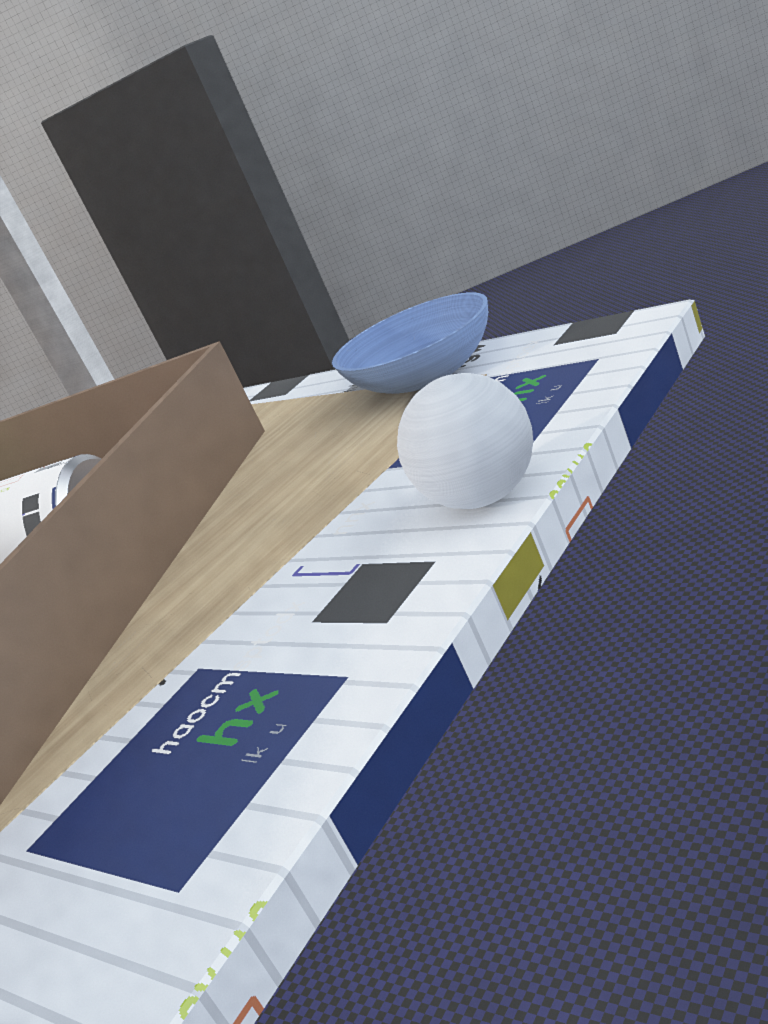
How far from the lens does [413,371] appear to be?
26.19 inches

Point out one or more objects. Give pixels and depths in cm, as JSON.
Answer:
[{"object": "ball", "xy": [465, 441], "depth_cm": 46.8}]

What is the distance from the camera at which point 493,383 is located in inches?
19.10

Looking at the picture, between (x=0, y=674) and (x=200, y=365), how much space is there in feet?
0.972

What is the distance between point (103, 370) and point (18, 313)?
1.694 metres

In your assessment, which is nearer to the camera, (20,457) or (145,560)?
(145,560)

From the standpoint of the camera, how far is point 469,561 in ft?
1.529

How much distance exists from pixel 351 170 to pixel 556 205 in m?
0.669

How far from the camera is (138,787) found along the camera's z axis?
1.361 ft

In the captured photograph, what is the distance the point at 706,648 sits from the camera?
4.365ft

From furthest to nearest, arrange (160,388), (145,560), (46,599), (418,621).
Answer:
1. (160,388)
2. (145,560)
3. (46,599)
4. (418,621)

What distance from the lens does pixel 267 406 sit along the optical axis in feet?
2.677

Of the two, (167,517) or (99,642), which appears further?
(167,517)

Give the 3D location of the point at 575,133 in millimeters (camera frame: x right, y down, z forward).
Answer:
(601, -1188, 3193)

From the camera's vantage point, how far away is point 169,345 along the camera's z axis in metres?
2.982

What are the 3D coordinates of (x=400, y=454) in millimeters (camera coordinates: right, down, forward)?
(8, -28, 494)

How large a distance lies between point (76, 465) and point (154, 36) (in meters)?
2.844

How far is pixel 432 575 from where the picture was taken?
1.538 feet
